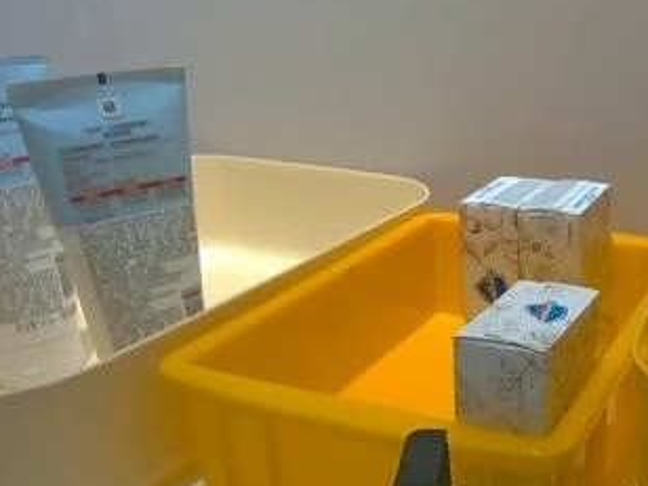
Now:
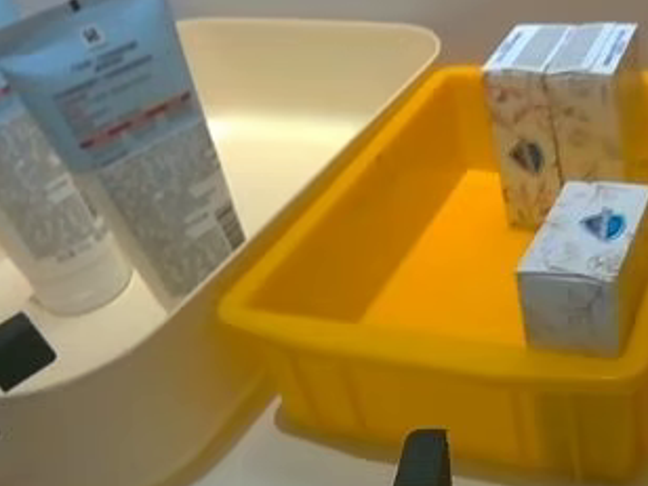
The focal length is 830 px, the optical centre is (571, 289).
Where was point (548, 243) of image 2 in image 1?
[489, 318]
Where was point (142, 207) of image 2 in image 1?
[113, 269]
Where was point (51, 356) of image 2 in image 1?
out of view
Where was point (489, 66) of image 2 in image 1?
[468, 199]
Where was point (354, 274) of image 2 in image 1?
[305, 373]
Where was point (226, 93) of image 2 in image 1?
[217, 227]
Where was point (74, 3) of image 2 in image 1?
[101, 76]
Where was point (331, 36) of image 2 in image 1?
[331, 181]
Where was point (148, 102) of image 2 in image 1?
[144, 175]
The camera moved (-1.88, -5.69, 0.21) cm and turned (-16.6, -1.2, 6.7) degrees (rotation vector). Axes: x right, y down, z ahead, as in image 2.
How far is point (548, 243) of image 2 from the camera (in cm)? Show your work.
Same point in image 1: (489, 318)
Lens distortion: small
Corrected for the turn = (489, 318) rotated by (16.6, 1.2, -6.7) degrees = (494, 82)
Disparity in y = 82 - 243 = -161 px
Pixels from centre = 82 - 289 = -207 px
Depth = (focal length * move down - pixels from centre * move ahead) / disparity = (830 * (-5.69) - (-207) * 0.21) / (-161) = (-4722.7 - (-43.47)) / (-161) = -4679.23 / (-161) = 29.1 cm
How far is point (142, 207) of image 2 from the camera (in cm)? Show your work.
Same point in image 1: (113, 269)
Lens distortion: small
Corrected for the turn = (113, 269) rotated by (16.6, 1.2, -6.7) degrees = (104, 78)
Disparity in y = 78 - 207 = -129 px
Pixels from centre = 78 - 289 = -211 px
Depth = (focal length * move down - pixels from centre * move ahead) / disparity = (830 * (-5.69) - (-211) * 0.21) / (-129) = (-4722.7 - (-44.31)) / (-129) = -4678.39 / (-129) = 36.3 cm
